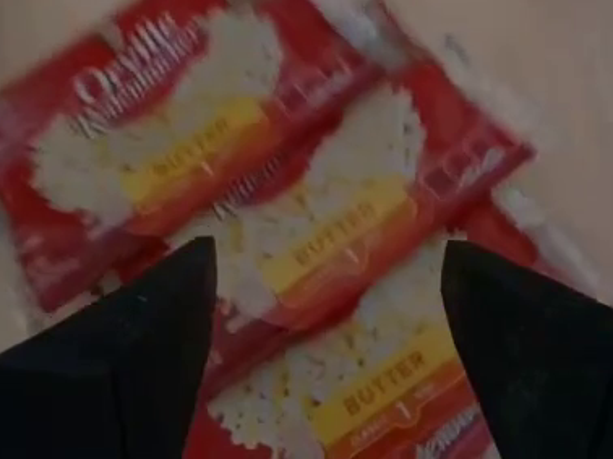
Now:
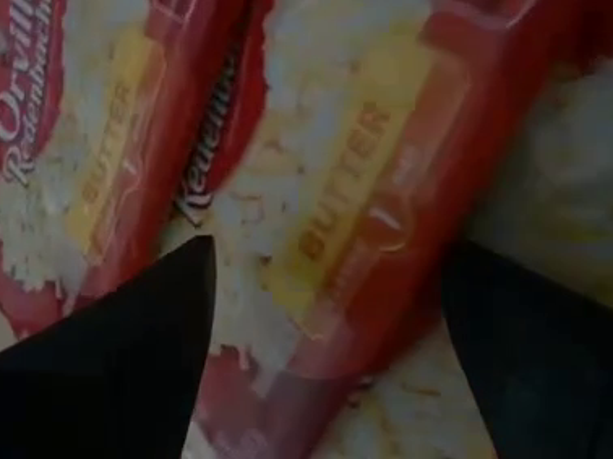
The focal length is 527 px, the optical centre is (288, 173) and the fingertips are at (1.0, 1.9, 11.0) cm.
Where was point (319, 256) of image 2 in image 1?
[305, 263]
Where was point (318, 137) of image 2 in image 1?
[328, 206]
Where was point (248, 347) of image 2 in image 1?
[235, 301]
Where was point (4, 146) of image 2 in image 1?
[78, 103]
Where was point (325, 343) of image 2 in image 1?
[292, 309]
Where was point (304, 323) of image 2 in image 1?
[280, 295]
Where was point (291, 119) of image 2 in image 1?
[316, 190]
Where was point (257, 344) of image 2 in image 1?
[243, 299]
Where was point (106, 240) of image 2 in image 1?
[165, 200]
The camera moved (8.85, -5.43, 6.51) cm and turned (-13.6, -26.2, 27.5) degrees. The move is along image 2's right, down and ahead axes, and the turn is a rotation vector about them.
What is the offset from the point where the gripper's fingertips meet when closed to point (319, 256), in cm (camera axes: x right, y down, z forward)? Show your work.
In image 1: (305, 263)
Lens distortion: small
Without the rotation = (305, 263) rotated by (13.6, 26.2, -27.5) degrees = (574, 60)
Shift in x = 574 − 319 = 255 px
Pixels from centre = 574 − 288 = 286 px
Depth = (focal length × move right − pixels from centre × move ahead) / shift = (527 × 8.85 − 286 × 6.51) / 255 = (4663.95 − 1861.86) / 255 = 2802.09 / 255 = 11.0 cm
Right of the camera = (x − centre x) × depth / focal length = (319 − 288) × 11.0 / 527 = 0.6 cm
Down from the camera = (y − centre y) × depth / focal length = (256 − 173) × 11.0 / 527 = 1.7 cm
Offset = (right, down, depth) − fingertips = (0.6, 1.7, 11.0) − (1.0, 1.9, 11.0) = (-0.4, -0.2, 0.0) cm
Is that point where the fingertips would close? yes
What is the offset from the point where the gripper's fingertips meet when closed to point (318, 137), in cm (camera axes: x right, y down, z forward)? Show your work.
In image 1: (328, 206)
Lens distortion: small
Without the rotation = (328, 206) rotated by (13.6, 26.2, -27.5) degrees = (573, -14)
Shift in x = 573 − 318 = 255 px
Pixels from centre = 573 − 288 = 285 px
Depth = (focal length × move right − pixels from centre × move ahead) / shift = (527 × 8.85 − 285 × 6.51) / 255 = (4663.95 − 1855.35) / 255 = 2808.6 / 255 = 11.0 cm
Right of the camera = (x − centre x) × depth / focal length = (318 − 288) × 11.0 / 527 = 0.6 cm
Down from the camera = (y − centre y) × depth / focal length = (137 − 173) × 11.0 / 527 = -0.8 cm
Offset = (right, down, depth) − fingertips = (0.6, -0.8, 11.0) − (1.0, 1.9, 11.0) = (-0.4, -2.7, 0.0) cm
Is that point where the fingertips would close? no
